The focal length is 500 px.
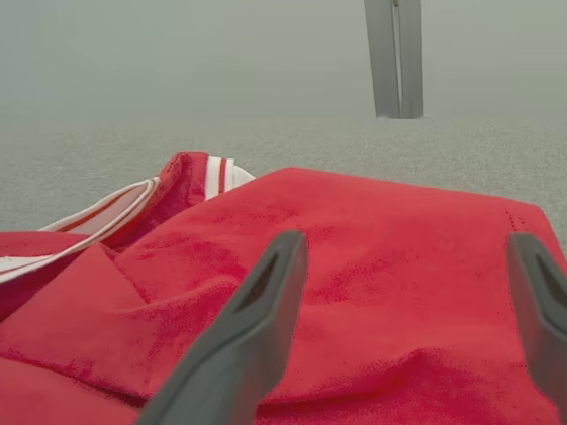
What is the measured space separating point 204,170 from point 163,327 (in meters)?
0.13

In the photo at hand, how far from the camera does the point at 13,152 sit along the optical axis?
1.589 feet

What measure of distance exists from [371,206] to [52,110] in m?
0.84

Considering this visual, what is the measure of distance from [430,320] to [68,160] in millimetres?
351

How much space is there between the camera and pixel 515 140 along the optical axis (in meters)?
0.35

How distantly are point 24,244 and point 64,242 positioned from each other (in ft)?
0.05

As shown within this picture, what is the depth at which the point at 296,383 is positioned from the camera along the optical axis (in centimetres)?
18.9

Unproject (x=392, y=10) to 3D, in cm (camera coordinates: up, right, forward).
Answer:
(27.0, 14.5, 64.8)

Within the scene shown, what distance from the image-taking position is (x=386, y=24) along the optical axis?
0.66 meters

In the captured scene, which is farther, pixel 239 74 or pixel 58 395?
pixel 239 74

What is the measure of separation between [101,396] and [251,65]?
64.1cm

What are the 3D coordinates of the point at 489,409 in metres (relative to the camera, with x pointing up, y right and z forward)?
(-0.070, 0.072, 0.166)

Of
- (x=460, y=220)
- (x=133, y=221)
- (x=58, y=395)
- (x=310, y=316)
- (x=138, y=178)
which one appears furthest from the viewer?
(x=138, y=178)

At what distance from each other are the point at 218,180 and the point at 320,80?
1.560 ft

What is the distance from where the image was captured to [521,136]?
360 millimetres

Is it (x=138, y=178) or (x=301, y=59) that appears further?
(x=301, y=59)

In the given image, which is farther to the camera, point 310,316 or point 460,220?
point 460,220

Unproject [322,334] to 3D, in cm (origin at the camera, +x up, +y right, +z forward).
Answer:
(-4.9, 1.6, 20.0)

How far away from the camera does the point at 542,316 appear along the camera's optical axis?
0.08 m

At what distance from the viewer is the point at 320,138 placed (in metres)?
0.40

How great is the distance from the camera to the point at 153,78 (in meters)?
0.84

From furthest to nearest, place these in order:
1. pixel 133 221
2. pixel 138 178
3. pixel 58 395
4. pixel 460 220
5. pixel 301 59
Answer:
pixel 301 59 → pixel 138 178 → pixel 133 221 → pixel 460 220 → pixel 58 395

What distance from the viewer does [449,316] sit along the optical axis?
200mm
